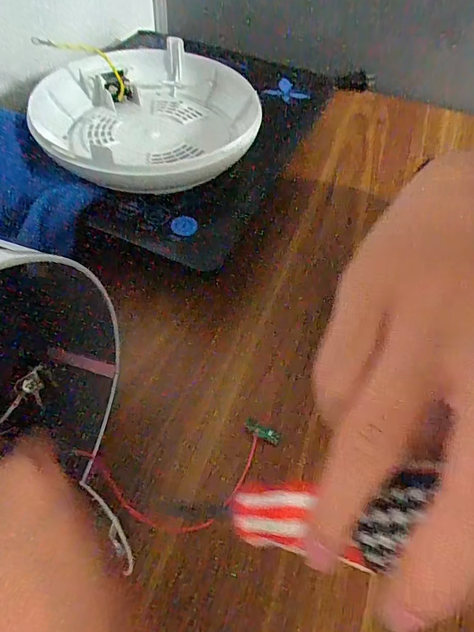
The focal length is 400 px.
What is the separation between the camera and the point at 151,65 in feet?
1.434

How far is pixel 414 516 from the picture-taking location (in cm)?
12.1

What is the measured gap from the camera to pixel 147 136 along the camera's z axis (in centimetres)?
39.3

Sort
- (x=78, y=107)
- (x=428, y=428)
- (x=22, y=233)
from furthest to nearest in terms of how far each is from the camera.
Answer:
(x=78, y=107) → (x=22, y=233) → (x=428, y=428)

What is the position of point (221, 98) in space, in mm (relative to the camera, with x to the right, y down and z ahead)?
(-16, -234, 431)

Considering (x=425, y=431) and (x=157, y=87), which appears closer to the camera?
(x=425, y=431)

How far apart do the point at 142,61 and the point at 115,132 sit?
0.347ft

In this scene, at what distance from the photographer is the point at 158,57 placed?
0.437 m

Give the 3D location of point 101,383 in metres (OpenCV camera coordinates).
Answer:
(-0.097, 0.049, 0.288)

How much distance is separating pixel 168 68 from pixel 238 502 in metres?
0.446

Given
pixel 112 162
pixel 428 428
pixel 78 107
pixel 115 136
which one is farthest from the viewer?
pixel 78 107

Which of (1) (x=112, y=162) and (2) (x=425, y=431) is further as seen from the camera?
(1) (x=112, y=162)

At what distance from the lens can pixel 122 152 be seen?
373mm

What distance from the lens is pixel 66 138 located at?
0.389 metres

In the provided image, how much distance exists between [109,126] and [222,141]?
0.370 ft

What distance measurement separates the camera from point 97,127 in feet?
1.285

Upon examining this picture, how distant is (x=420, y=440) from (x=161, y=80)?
46.0 cm

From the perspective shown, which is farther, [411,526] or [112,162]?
[112,162]

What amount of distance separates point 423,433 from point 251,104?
0.384m

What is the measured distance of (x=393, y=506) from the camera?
12.6cm

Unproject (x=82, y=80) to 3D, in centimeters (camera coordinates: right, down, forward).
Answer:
(-16.1, -24.6, 41.9)

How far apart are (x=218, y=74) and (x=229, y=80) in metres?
0.014

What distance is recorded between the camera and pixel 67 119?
0.409 metres
